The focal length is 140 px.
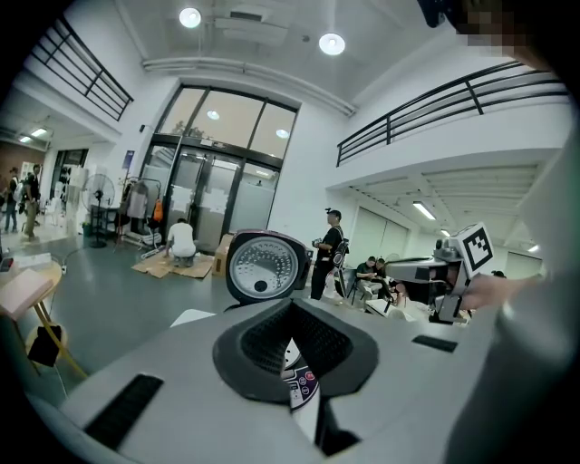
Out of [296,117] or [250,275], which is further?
[296,117]

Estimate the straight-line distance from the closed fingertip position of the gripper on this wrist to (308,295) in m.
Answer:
2.674

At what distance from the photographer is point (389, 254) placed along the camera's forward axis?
4.501m

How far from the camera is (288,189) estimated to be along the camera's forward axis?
3.111 m

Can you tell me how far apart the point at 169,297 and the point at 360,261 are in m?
4.658

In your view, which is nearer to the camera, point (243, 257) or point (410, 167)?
point (243, 257)

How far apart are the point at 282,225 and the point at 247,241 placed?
2752 mm

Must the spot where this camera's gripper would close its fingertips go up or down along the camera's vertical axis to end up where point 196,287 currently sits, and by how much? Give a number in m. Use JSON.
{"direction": "down", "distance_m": 0.802}

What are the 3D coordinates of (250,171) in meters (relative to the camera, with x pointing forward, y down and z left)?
(3.037, -1.432, 0.955)

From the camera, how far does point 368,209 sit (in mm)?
3829

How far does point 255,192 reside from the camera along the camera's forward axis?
10.231 feet

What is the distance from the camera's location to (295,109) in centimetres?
306.4

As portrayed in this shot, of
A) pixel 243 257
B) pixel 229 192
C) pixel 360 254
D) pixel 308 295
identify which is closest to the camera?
pixel 243 257

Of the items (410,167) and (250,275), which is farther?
(410,167)

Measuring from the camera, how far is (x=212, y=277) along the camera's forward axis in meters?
2.170

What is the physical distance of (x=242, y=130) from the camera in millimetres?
2801

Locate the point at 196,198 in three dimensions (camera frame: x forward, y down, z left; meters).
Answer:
(2.707, -0.769, 2.145)

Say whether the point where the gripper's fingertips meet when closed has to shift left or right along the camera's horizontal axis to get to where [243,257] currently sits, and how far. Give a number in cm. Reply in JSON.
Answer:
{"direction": "left", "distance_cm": 15.9}

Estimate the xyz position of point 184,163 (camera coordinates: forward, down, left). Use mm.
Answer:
(2506, -1582, 2458)

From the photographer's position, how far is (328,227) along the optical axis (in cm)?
345.5

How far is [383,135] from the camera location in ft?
6.247

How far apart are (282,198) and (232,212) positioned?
119.7 cm

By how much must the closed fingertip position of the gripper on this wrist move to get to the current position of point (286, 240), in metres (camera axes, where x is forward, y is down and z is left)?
(0.329, -0.025, 0.021)

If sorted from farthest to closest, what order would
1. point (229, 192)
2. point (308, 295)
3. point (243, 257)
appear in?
point (229, 192), point (308, 295), point (243, 257)

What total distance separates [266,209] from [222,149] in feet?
5.854

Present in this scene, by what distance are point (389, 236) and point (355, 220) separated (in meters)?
1.997

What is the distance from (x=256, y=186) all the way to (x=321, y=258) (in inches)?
89.11
